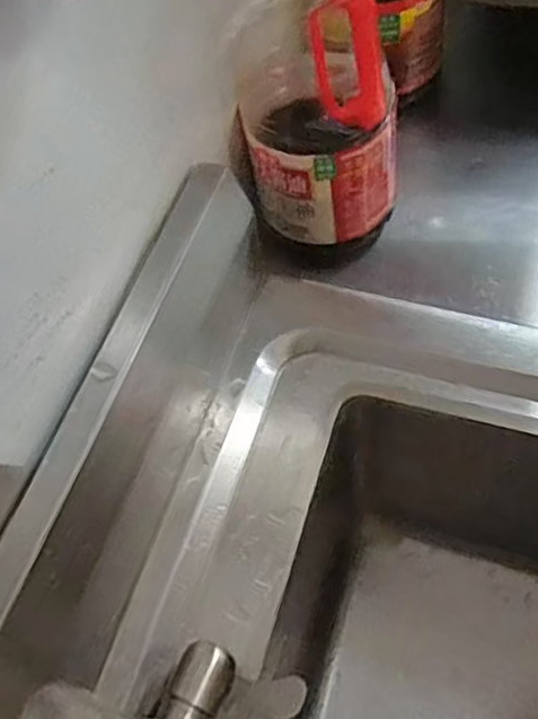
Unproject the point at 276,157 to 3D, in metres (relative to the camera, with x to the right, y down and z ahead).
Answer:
(0.005, -0.139, 0.485)

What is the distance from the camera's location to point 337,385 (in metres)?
0.50

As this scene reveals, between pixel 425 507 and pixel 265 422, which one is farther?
pixel 425 507

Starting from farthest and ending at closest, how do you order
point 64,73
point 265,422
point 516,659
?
point 516,659
point 265,422
point 64,73

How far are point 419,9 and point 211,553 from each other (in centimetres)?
44.0

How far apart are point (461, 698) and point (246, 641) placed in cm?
30.8

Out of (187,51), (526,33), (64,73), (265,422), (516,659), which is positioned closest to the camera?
(64,73)

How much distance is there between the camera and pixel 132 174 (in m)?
0.44

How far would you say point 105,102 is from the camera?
0.42m

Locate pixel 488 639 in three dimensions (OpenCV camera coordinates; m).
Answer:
(0.194, 0.241, 0.674)

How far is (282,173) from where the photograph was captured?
0.49m

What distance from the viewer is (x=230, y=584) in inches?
17.74

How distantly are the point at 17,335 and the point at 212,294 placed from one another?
0.18 m

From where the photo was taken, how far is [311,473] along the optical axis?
483 millimetres

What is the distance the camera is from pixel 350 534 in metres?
0.71

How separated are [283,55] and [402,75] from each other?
0.510 ft

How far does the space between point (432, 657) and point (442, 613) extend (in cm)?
3.6

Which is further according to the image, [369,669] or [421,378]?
[369,669]

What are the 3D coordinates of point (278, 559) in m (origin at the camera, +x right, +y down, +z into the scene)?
(0.006, 0.117, 0.460)

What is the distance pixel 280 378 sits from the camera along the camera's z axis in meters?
0.50

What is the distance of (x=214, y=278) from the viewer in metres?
0.49

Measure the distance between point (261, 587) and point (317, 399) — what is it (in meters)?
0.12

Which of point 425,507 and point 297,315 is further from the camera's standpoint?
point 425,507
